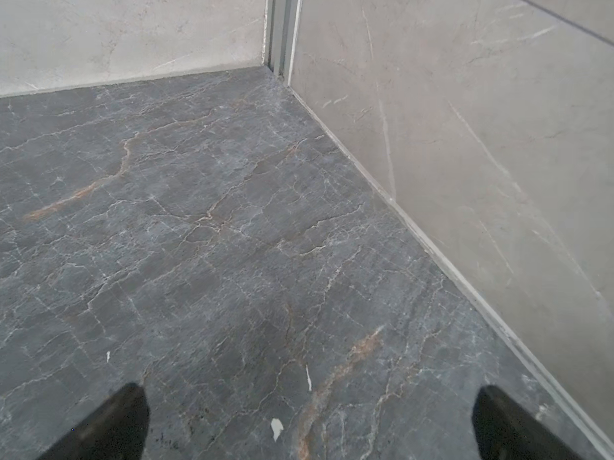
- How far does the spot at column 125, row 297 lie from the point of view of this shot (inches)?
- Its depth is about 9.7 inches.
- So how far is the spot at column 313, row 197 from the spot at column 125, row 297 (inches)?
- Around 7.0 inches.
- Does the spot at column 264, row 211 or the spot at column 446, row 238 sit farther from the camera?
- The more distant is the spot at column 446, row 238.
